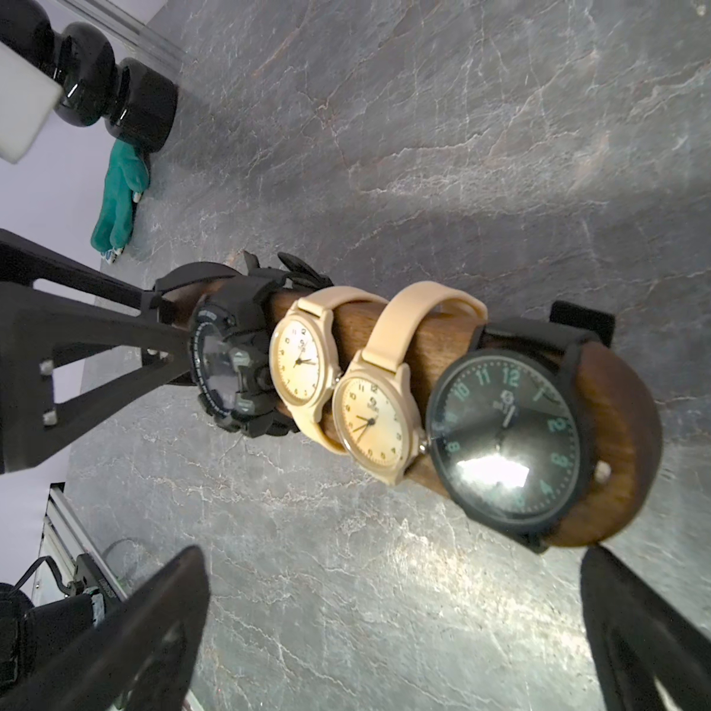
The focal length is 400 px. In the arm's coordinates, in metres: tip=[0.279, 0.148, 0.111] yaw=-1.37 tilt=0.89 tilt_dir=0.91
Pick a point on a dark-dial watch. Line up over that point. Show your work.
Dark-dial watch: pixel (502, 431)
Where the gripper would land: (536, 506)
Gap right in the picture: about 0.024 m (measured parallel to the ground, though from here the point appears left of the landing spot)
Gap up in the picture: about 0.032 m
Picture right, in the arm's axes = (cos(yaw), sin(yaw)) = (cos(-1.37), sin(-1.37)) = (0.199, -0.980)
Picture up, in the arm's axes = (-sin(yaw), cos(yaw)) = (0.980, 0.199)
Move = gap right * picture right + gap up * picture up = 0.024 * (0.199, -0.980) + 0.032 * (0.980, 0.199) = (0.036, -0.017) m
Goal = tip + move = (0.279, 0.148) + (0.036, -0.017) = (0.315, 0.131) m
Distance to move = sqrt(0.036^2 + (-0.017)^2) = 0.040 m
Lined up to begin with (within 0.02 m)? 0.040 >= 0.02, so no
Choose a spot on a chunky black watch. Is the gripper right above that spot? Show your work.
Chunky black watch: pixel (225, 370)
Where the gripper would land: (536, 506)
Gap right in the picture: about -0.090 m
Gap up in the picture: about 0.051 m
Picture right, in the arm's axes = (cos(yaw), sin(yaw)) = (cos(-1.37), sin(-1.37)) = (0.199, -0.980)
Picture up, in the arm's axes = (-sin(yaw), cos(yaw)) = (0.980, 0.199)
Move = gap right * picture right + gap up * picture up = -0.090 * (0.199, -0.980) + 0.051 * (0.980, 0.199) = (0.032, 0.098) m
Goal = tip + move = (0.279, 0.148) + (0.032, 0.098) = (0.311, 0.246) m
Distance to move = sqrt(0.032^2 + 0.098^2) = 0.103 m
Lined up (within 0.02 m)? 0.103 >= 0.02, so no
